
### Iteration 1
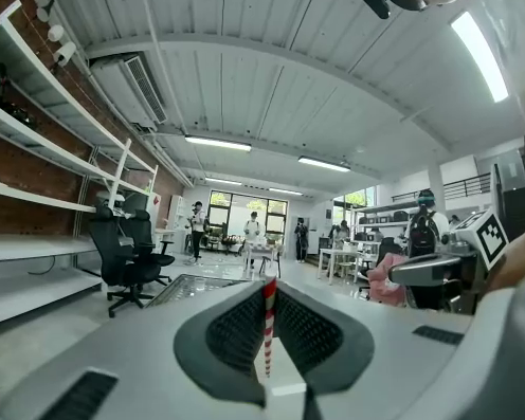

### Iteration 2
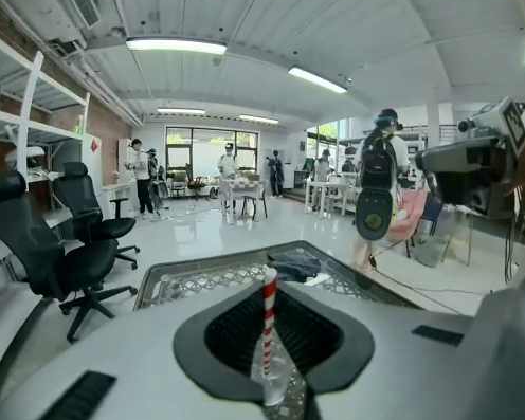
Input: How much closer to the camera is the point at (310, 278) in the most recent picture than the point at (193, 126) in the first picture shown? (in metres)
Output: 2.4
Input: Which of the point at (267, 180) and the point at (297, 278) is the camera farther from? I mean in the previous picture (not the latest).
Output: point at (267, 180)
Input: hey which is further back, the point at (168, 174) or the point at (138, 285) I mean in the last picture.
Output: point at (168, 174)
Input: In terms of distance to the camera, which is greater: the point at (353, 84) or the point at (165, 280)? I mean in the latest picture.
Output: point at (353, 84)
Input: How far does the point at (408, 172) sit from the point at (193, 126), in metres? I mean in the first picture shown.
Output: 5.3
